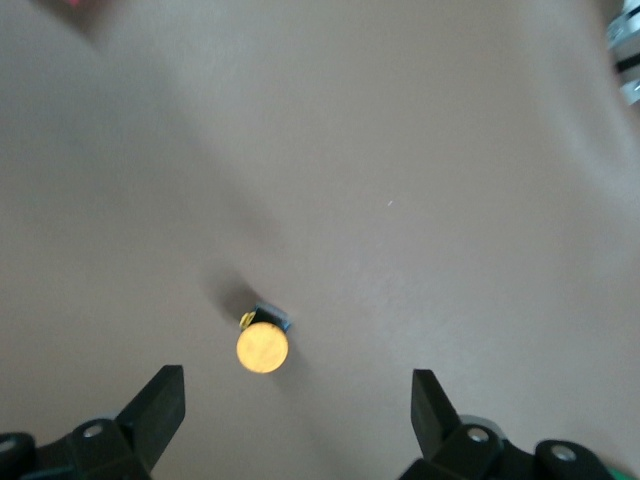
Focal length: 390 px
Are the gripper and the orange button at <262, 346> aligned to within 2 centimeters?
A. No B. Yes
A. No
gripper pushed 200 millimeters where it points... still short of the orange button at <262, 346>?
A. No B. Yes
A. No
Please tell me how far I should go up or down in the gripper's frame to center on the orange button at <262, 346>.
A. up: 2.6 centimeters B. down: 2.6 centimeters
B. down: 2.6 centimeters
